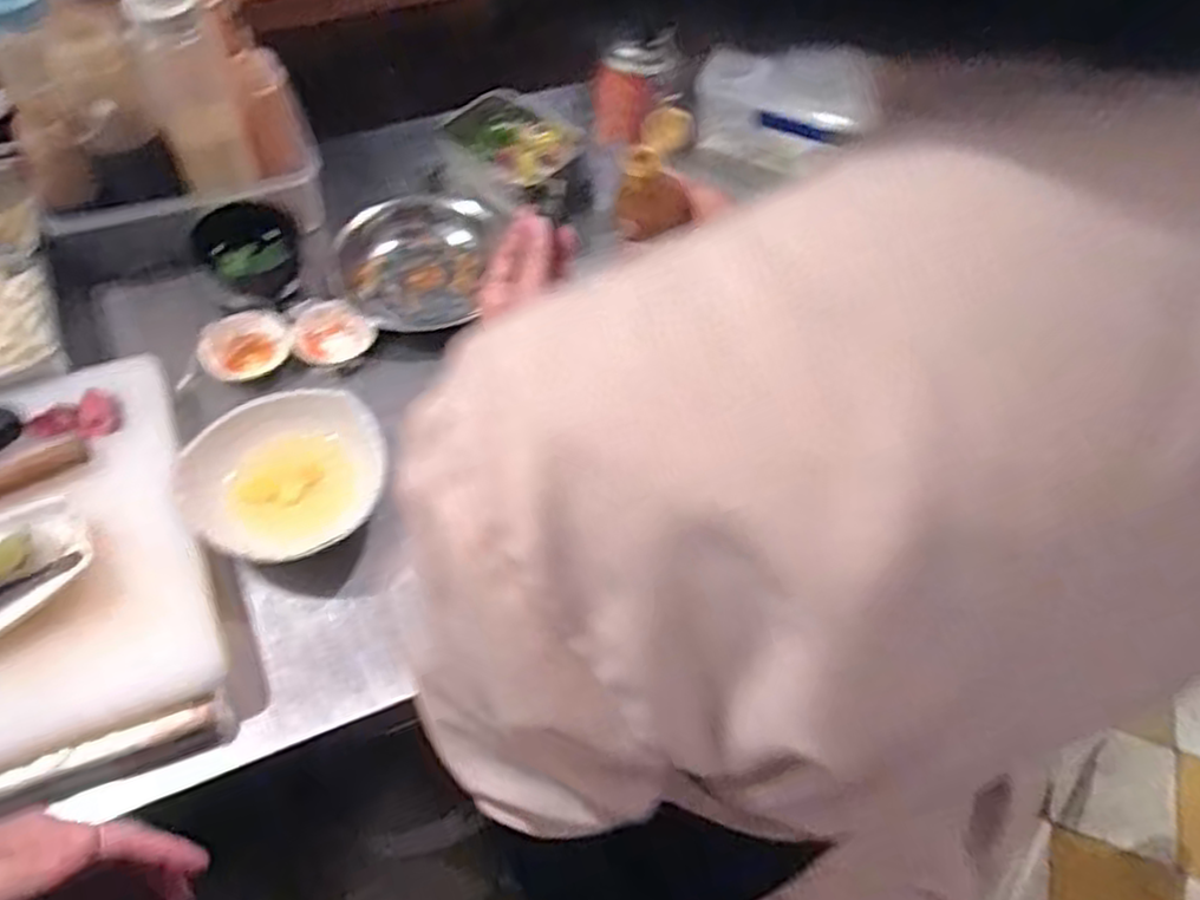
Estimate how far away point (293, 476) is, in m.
0.63
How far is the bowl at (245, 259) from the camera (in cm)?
77.7
